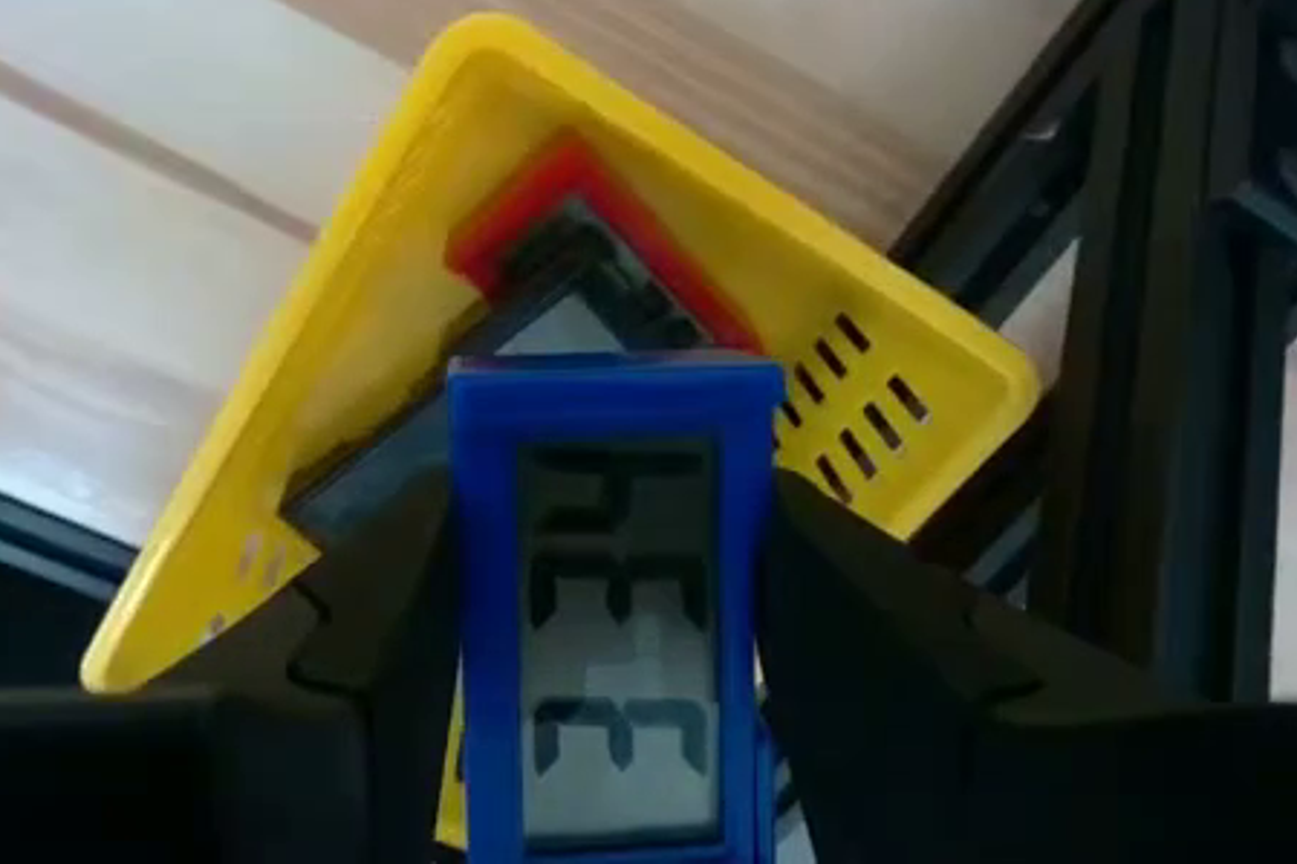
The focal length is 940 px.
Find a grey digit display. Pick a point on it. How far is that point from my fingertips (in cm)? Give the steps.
Where the fingertips would meet: pixel (611, 509), depth ~ 10.9 cm
Grey digit display: pixel (616, 498), depth ~ 9.4 cm
Ahead = object depth - fingertip depth = 9.4 - 10.9 = -1.5 cm
Right of the fingertips ~ -0.1 cm
Down from the fingertips ~ -0.4 cm
Distance = sqrt(ahead**2 + right**2 + down**2) = sqrt((-1.5)**2 + (-0.1)**2 + (-0.4)**2) = 1.6 cm
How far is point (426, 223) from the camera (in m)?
0.197
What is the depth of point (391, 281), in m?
0.203
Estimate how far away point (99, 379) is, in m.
0.219
